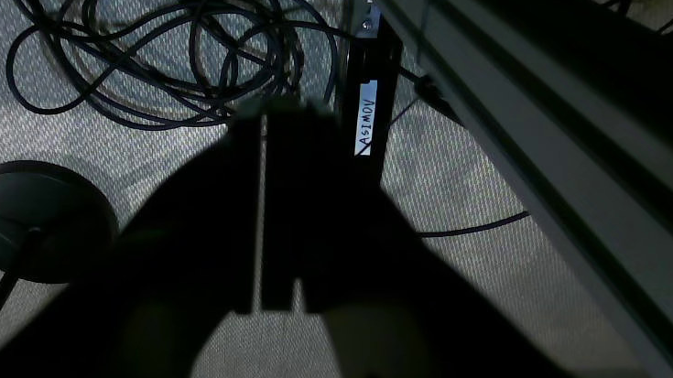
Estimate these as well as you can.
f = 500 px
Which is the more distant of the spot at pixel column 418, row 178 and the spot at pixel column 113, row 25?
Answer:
The spot at pixel column 418, row 178.
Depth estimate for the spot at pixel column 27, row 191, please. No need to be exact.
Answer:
Approximately 24 in.
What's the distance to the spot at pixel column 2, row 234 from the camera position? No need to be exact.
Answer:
Approximately 26 in.
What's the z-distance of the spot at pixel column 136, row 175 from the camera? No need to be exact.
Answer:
Approximately 25 in.
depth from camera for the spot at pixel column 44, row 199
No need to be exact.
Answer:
Approximately 25 in.
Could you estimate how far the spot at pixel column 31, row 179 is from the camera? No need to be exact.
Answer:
Approximately 24 in.
